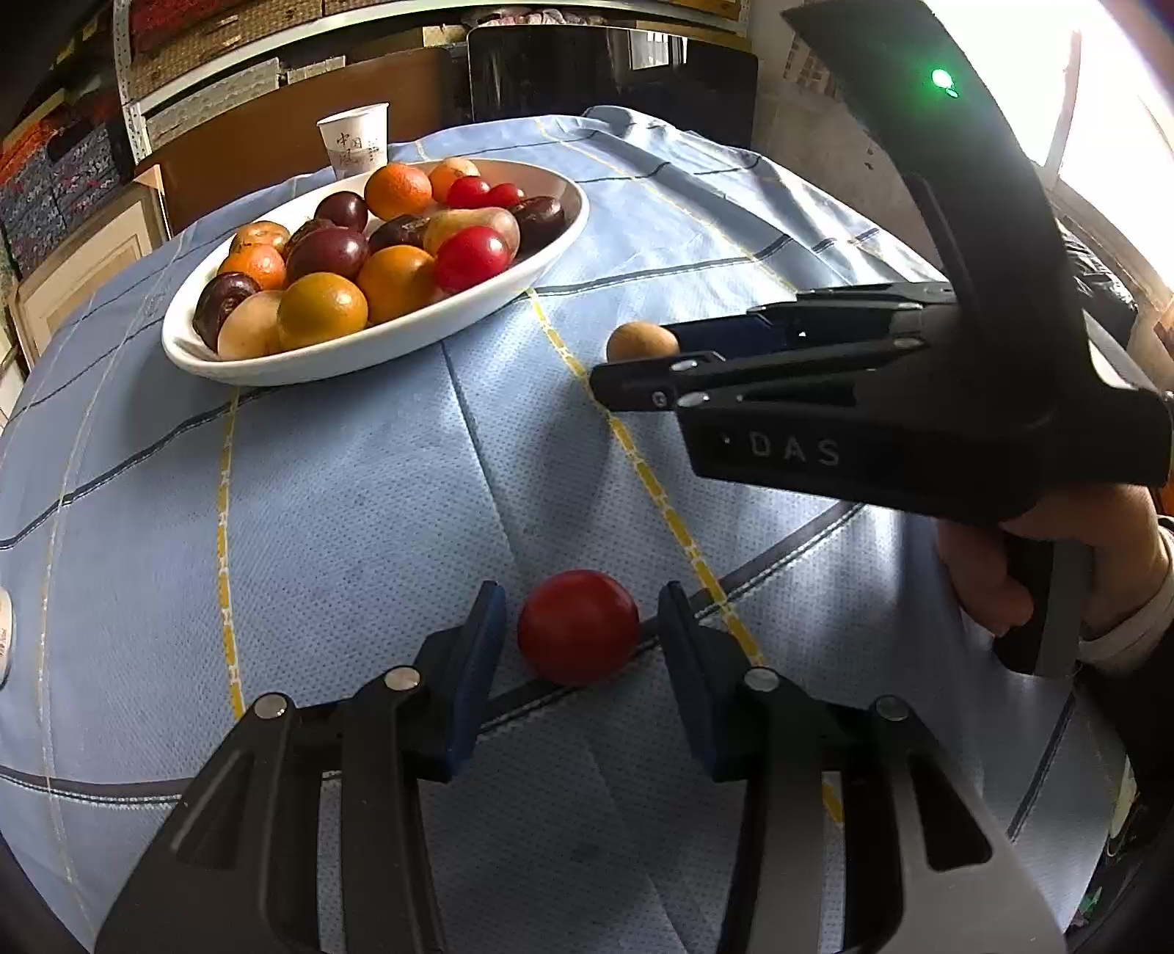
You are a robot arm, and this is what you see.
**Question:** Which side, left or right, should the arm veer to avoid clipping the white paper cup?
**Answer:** right

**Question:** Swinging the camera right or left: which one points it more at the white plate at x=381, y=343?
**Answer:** left

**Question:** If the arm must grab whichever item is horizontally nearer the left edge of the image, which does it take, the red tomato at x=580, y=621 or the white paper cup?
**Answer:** the white paper cup

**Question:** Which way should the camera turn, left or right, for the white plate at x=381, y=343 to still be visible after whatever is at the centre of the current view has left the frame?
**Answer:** left

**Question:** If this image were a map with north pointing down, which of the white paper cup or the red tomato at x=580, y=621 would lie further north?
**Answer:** the red tomato

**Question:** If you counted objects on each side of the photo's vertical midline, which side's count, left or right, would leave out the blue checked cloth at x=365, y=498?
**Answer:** right

